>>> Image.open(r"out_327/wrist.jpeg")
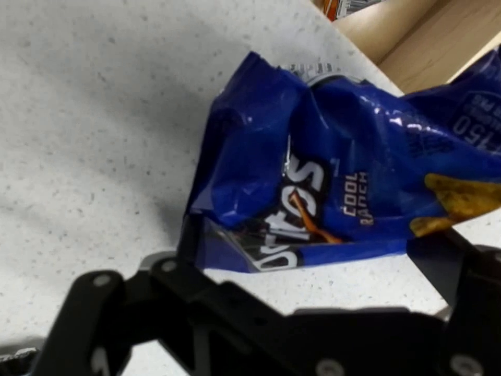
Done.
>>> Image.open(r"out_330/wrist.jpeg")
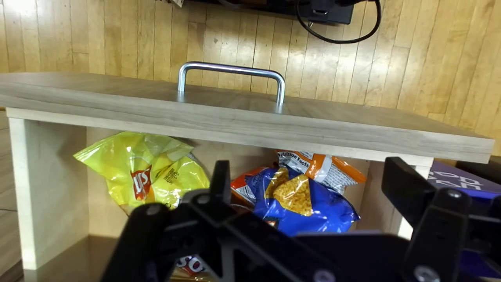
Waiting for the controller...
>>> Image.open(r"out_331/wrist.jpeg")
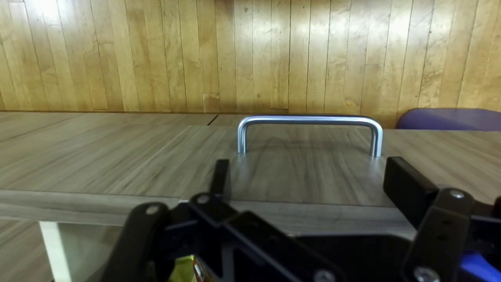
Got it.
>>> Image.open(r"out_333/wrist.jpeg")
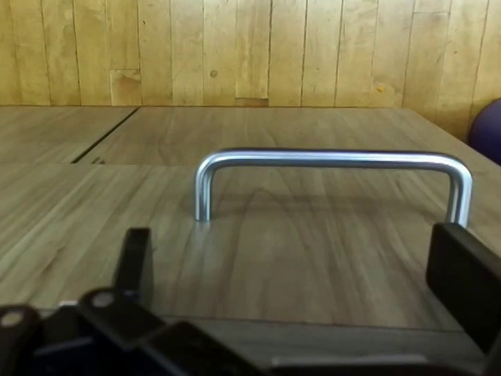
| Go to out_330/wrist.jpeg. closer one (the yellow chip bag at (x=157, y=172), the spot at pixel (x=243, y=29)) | The yellow chip bag at (x=157, y=172). |
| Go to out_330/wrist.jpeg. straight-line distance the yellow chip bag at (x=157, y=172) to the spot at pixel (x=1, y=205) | 11.5 inches. |
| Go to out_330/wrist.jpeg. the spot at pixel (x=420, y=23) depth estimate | 37.0 inches. |
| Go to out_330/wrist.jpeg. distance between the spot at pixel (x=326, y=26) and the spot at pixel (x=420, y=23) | 12.0 inches. |
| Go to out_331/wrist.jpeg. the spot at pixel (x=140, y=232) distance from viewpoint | 3.7 inches. |
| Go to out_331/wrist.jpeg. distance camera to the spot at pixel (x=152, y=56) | 36.9 inches. |
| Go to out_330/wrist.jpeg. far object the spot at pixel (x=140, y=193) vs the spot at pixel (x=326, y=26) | The spot at pixel (x=326, y=26). |
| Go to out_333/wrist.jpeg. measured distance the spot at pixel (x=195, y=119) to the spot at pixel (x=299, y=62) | 9.5 inches. |
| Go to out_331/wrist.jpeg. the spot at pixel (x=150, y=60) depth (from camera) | 37.1 inches. |
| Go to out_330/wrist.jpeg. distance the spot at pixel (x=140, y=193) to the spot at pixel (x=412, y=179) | 10.6 inches. |
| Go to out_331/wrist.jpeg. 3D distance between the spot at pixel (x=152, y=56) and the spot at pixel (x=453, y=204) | 38.2 inches. |
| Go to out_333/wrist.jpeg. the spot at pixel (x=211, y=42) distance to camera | 34.9 inches. |
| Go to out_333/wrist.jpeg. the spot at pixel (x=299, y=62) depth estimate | 35.4 inches. |
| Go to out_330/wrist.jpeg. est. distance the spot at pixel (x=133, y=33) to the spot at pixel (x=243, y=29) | 14.9 inches. |
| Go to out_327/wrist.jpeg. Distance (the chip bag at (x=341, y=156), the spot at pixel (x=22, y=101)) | 5.4 inches. |
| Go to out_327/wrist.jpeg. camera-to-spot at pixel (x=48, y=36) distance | 6.0 inches. |
